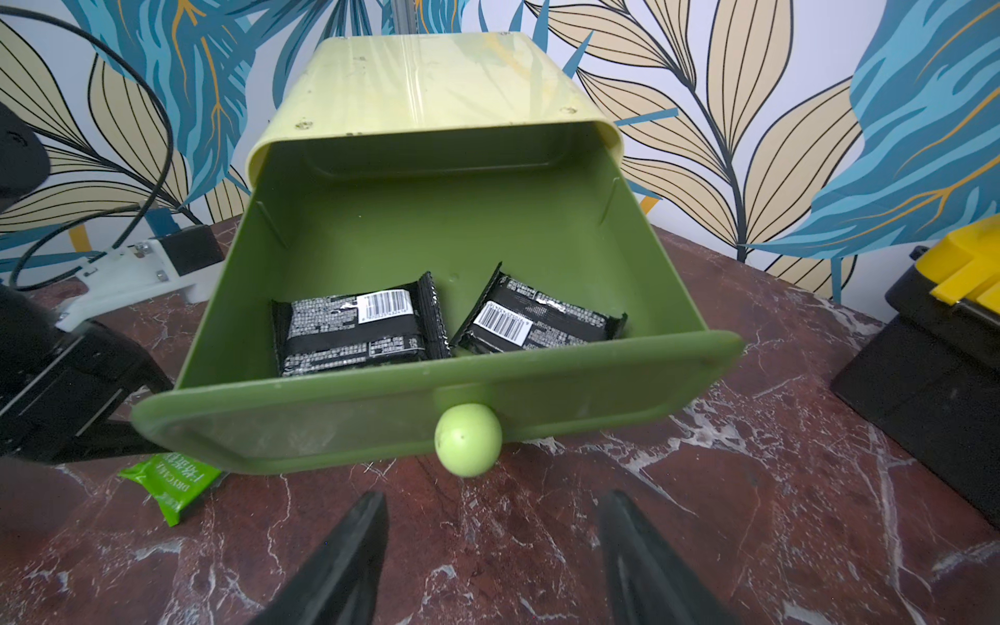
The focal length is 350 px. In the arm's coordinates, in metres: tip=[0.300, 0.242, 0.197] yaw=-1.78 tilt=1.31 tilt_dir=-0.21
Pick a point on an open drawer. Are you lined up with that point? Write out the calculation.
Open drawer: at (595, 378)
Spot straight below the gripper: below the picture
Error right in the picture ≈ 0.034 m
Error up in the picture ≈ 0.037 m
Picture right, in the arm's axes = (cos(yaw), sin(yaw)) = (cos(-1.78), sin(-1.78)) = (-0.208, -0.978)
Picture up, in the arm's axes = (-sin(yaw), cos(yaw)) = (0.978, -0.208)
Move = error right · picture right + error up · picture up = 0.034 · (-0.208, -0.978) + 0.037 · (0.978, -0.208) = (0.029, -0.041) m
Goal = tip + move = (0.300, 0.242) + (0.029, -0.041) = (0.329, 0.201) m
Length of the move = √(0.029² + (-0.041)²) = 0.050 m
Lined up (within 0.02 m)? 0.050 ≥ 0.02, so no
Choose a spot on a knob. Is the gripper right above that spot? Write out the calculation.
Knob: at (468, 439)
Spot straight below the gripper: below the picture
Error right in the picture ≈ -0.008 m
Error up in the picture ≈ 0.021 m
Picture right, in the arm's axes = (cos(yaw), sin(yaw)) = (cos(-1.78), sin(-1.78)) = (-0.208, -0.978)
Picture up, in the arm's axes = (-sin(yaw), cos(yaw)) = (0.978, -0.208)
Move = error right · picture right + error up · picture up = -0.008 · (-0.208, -0.978) + 0.021 · (0.978, -0.208) = (0.022, 0.003) m
Goal = tip + move = (0.300, 0.242) + (0.022, 0.003) = (0.322, 0.245) m
Length of the move = √(0.022² + 0.003²) = 0.022 m
Lined up (within 0.02 m)? 0.022 ≥ 0.02, so no
